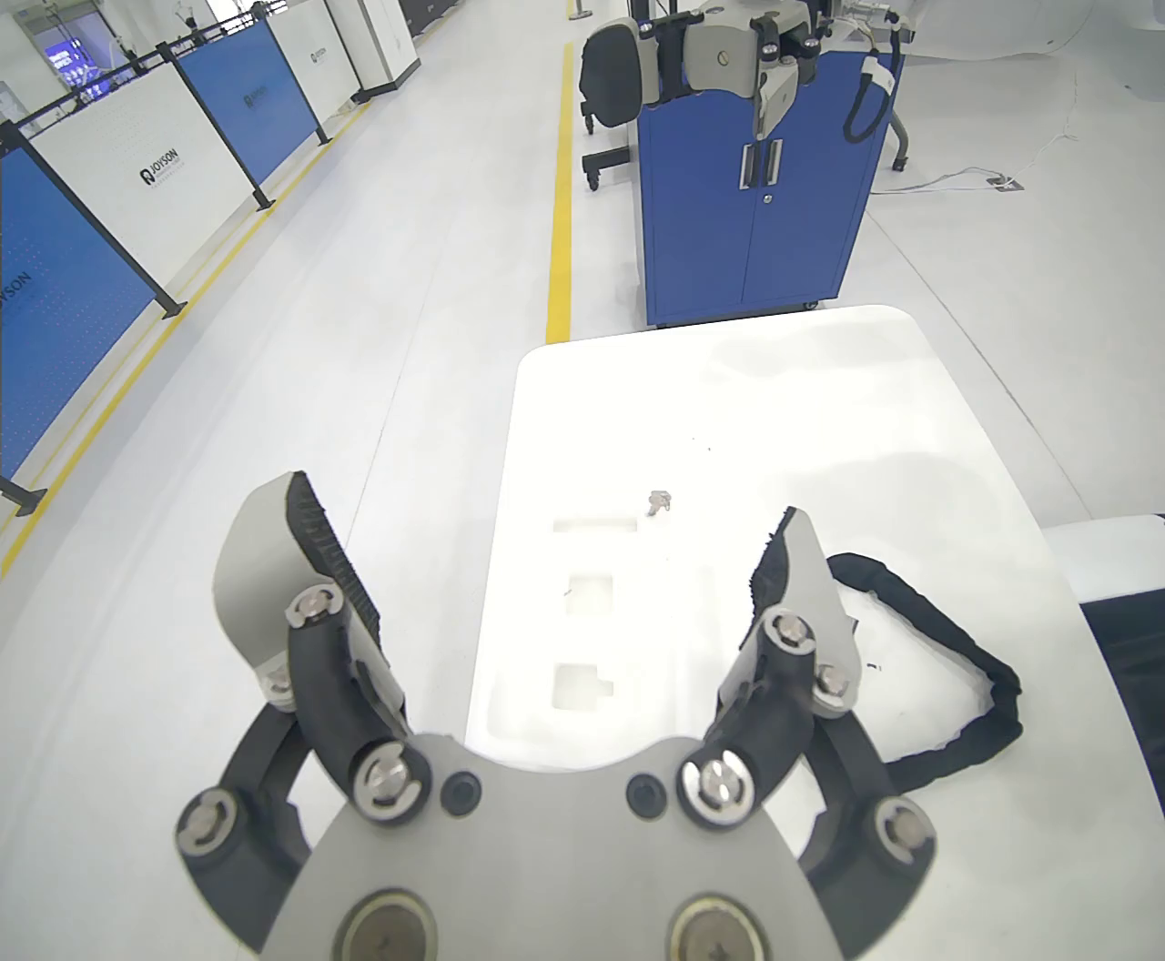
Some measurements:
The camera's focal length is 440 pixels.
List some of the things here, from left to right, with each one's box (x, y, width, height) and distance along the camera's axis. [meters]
white barrier panel: [33, 64, 219, 221]; 2.395 m
blue barrier panel: [179, 23, 137, 161]; 3.048 m
white barrier panel: [268, 0, 92, 123]; 3.677 m
blue metal cabinet: [632, 52, 259, 274]; 1.273 m
black fabric strap: [828, 553, 195, 240]; 0.319 m

